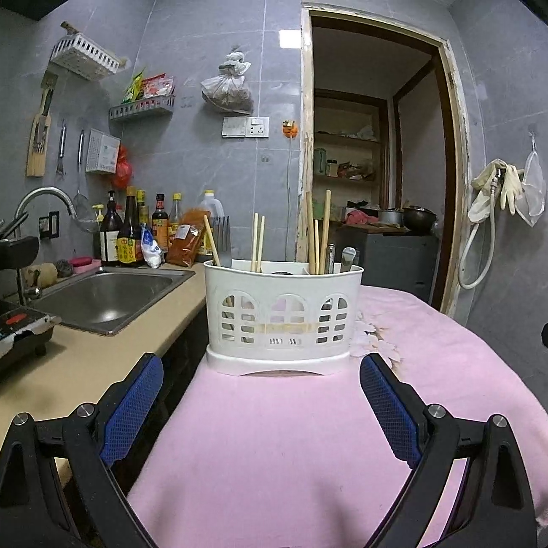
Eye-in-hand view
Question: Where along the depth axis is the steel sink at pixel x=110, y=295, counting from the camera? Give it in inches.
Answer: Depth: 28.4 inches.

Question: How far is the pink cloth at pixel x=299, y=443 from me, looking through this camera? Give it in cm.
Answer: The pink cloth at pixel x=299, y=443 sits about 19.1 centimetres away.

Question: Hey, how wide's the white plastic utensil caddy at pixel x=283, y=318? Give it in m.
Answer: That'd be about 0.176 metres.

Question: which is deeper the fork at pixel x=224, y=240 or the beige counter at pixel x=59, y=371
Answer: The fork, I'd say.

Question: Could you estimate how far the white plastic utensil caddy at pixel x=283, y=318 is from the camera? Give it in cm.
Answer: Somewhere near 27.8 centimetres.

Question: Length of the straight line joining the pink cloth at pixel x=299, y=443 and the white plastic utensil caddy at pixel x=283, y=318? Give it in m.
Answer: ~0.132 metres

